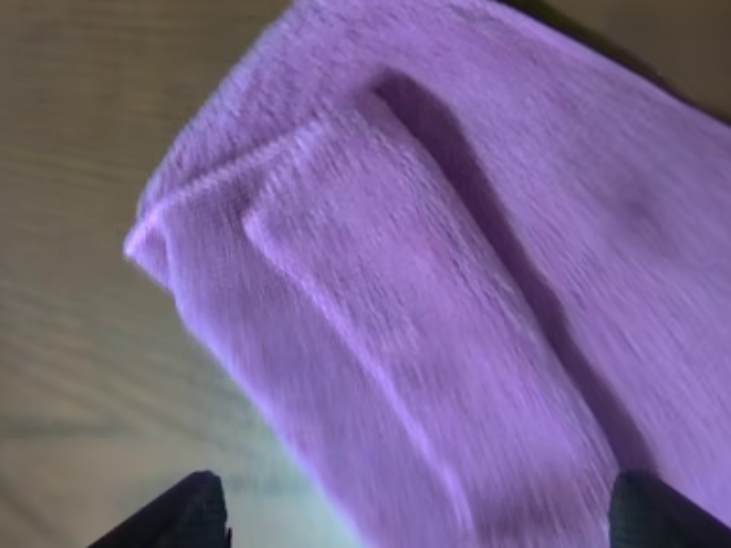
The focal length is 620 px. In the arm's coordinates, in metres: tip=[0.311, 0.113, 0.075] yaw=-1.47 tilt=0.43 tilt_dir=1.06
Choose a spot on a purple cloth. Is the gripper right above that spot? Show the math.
Purple cloth: at (522, 288)
Going straight down, the gripper lands at: (514, 365)
Error right in the image ≈ 0.000 m
Error up in the image ≈ 0.021 m
Image right, in the arm's axes = (cos(yaw), sin(yaw)) = (cos(-1.47), sin(-1.47)) = (0.101, -0.995)
Image up, in the arm's axes = (-sin(yaw), cos(yaw)) = (0.995, 0.101)
Move = error right · image right + error up · image up = 0.000 · (0.101, -0.995) + 0.021 · (0.995, 0.101) = (0.021, 0.002) m
Goal = tip + move = (0.311, 0.113) + (0.021, 0.002) = (0.332, 0.115) m
Distance to move = √(0.021² + 0.002²) = 0.021 m
Lined up (within 0.02 m)? 0.021 ≥ 0.02, so no
